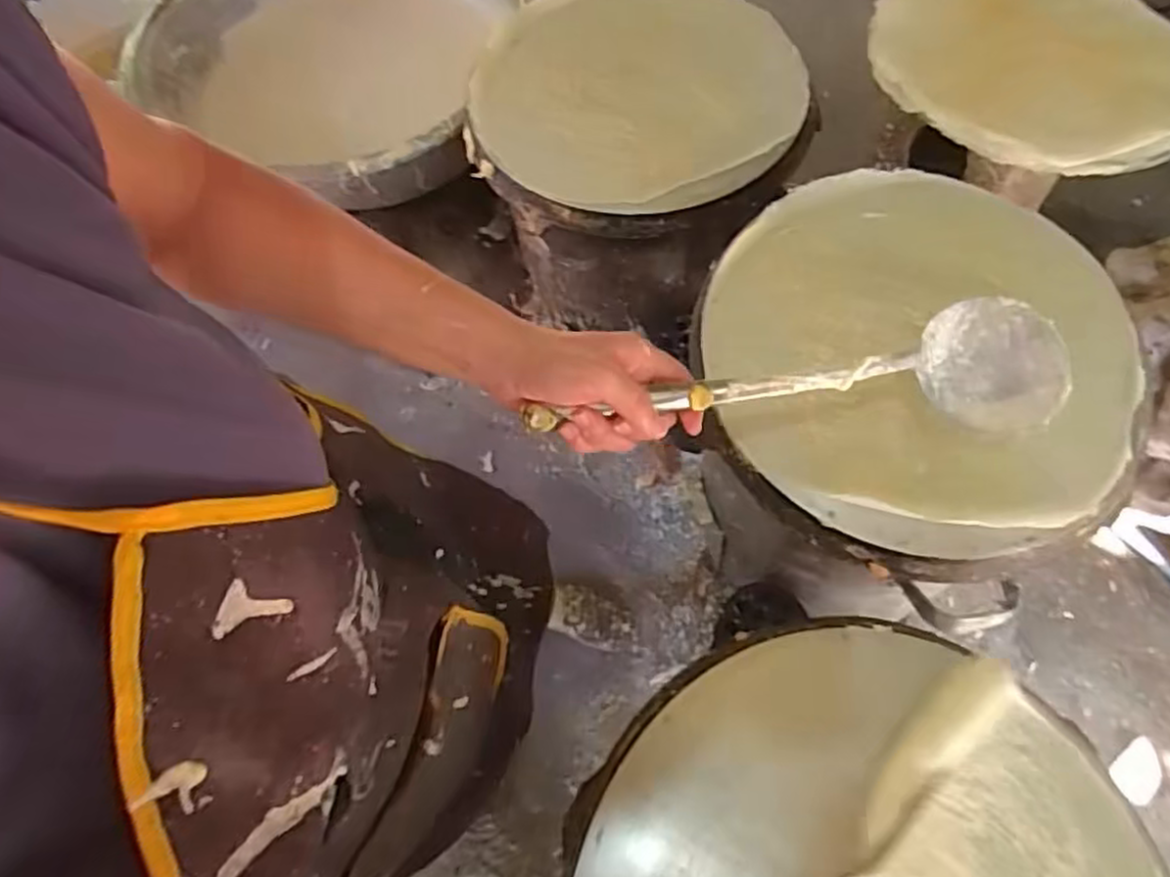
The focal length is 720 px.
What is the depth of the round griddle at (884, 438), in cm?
66.2
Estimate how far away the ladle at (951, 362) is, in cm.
46.7
